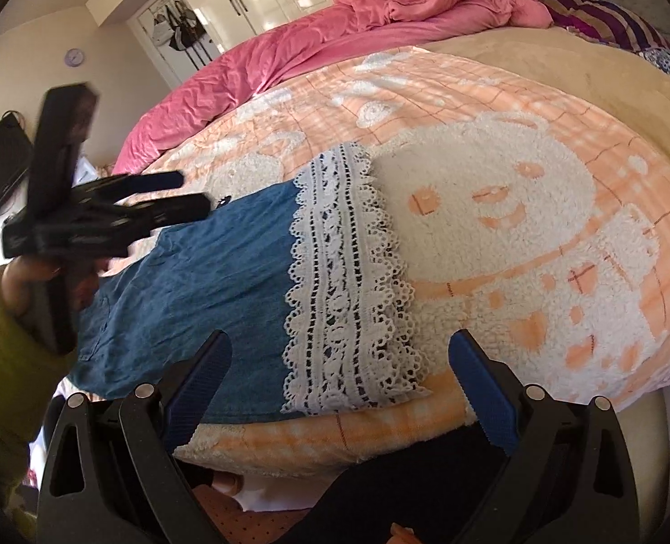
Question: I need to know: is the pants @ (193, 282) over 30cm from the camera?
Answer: No.

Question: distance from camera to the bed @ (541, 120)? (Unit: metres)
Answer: Somewhere near 0.191m.

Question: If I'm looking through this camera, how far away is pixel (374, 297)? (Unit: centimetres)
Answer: It's about 14.0cm away.

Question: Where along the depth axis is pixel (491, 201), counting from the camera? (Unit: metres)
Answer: It's roughly 0.159m from the lens.

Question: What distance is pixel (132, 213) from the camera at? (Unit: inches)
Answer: I'd estimate 4.8in.

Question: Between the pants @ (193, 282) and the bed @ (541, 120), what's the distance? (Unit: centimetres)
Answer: About 37.6cm, straight-line.

